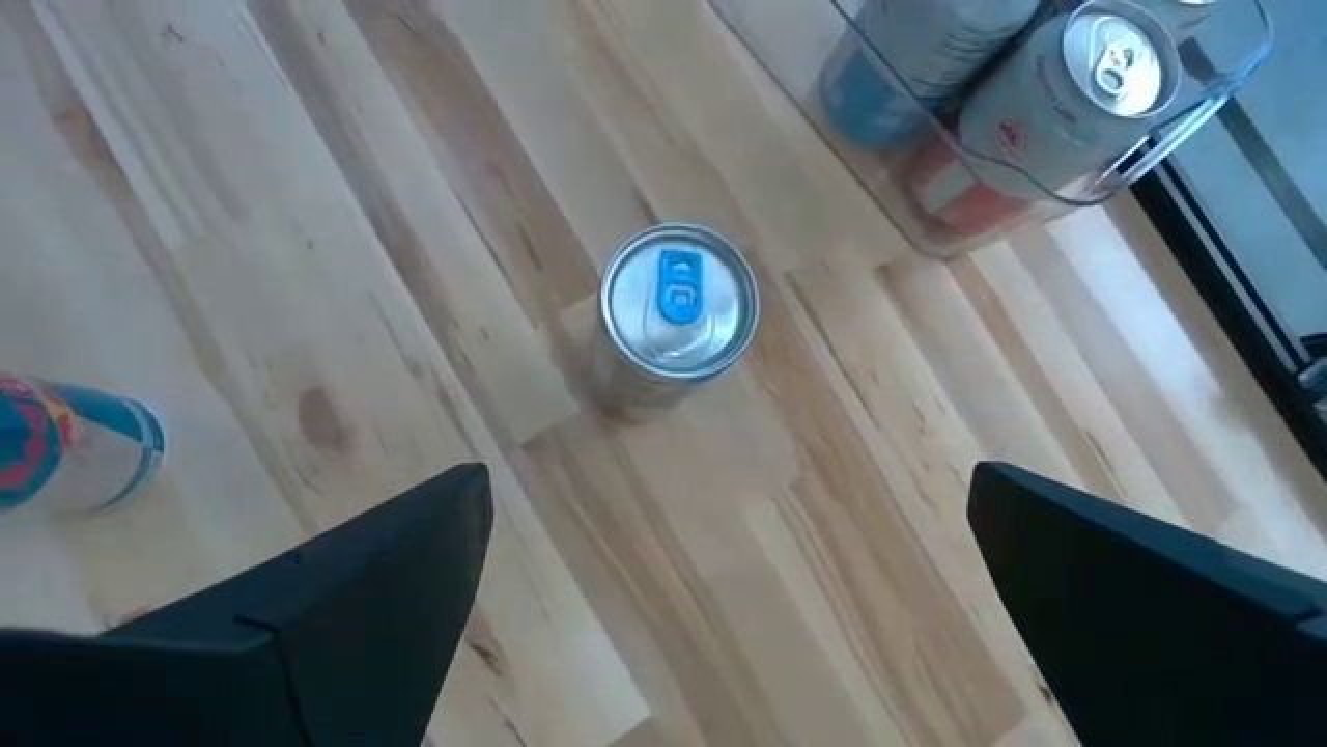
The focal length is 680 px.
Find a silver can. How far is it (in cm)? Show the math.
Location: (1070, 102)
Opposite edges: (1024, 46), (1127, 148)
Size in pixels = sqrt((1127 - 1024)^2 + (148 - 46)^2) = 145 px
Actual size ≈ 6.1 cm
Depth = focal length * actual size / size in pixels = 680 * 6.1 / 145 = 28.6 cm
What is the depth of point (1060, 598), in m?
0.085
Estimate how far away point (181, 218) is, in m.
0.324
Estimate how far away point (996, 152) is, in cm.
31.1
